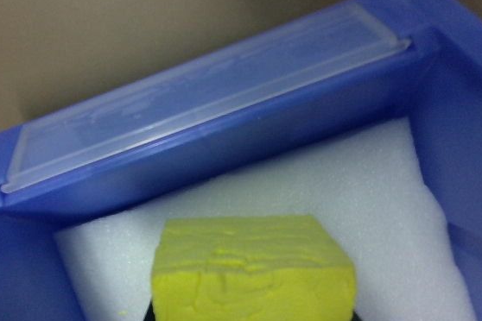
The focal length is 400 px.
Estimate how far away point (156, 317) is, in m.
0.132
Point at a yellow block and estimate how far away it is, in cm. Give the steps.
Pixel: (253, 291)
Opposite edges: (151, 291), (356, 291)
Span in the image = 356 - 151 = 205 px
Actual span ≈ 6.7 cm
Depth = focal length × actual span / span in the image = 400 × 6.7 / 205 = 13.1 cm
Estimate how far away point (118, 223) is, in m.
0.199
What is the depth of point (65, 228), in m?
0.201
